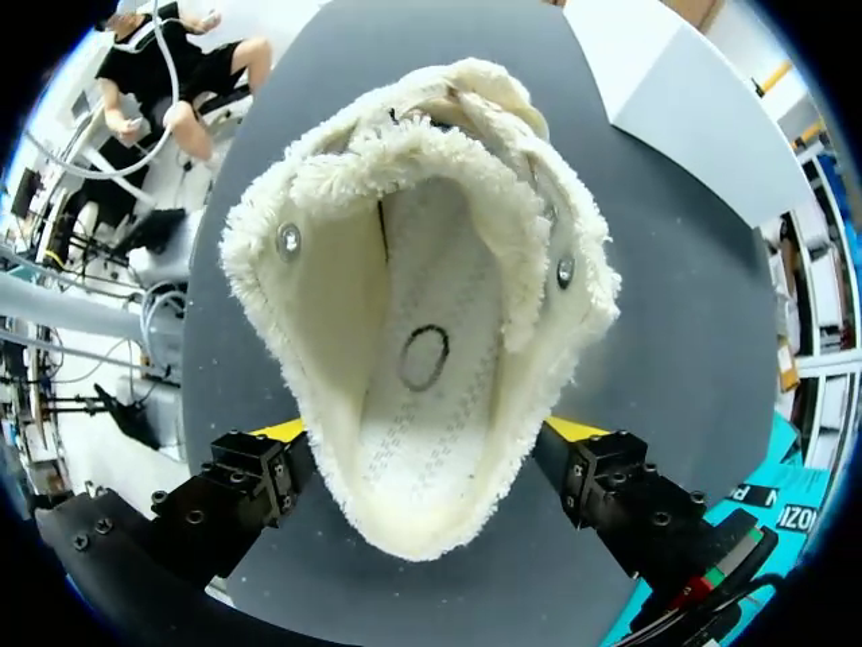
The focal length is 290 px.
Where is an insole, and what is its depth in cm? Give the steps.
Pixel: (423, 432)
Edge pixels: (382, 343), (496, 354)
Apparent span = sqrt((496 - 382)^2 + (354 - 343)^2) = 115 px
True span: about 5.7 cm
Depth = focal length * true span / apparent span = 290 * 5.7 / 115 = 14.4 cm
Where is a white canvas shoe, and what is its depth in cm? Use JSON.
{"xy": [420, 272], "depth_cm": 14.6}
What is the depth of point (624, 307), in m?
0.157
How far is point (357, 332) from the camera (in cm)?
11.5
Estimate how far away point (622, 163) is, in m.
0.173
